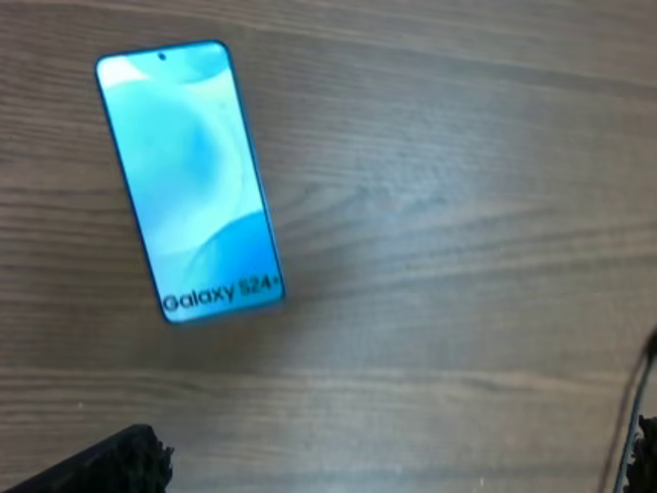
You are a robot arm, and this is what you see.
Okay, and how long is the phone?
156 mm
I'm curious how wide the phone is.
74 mm
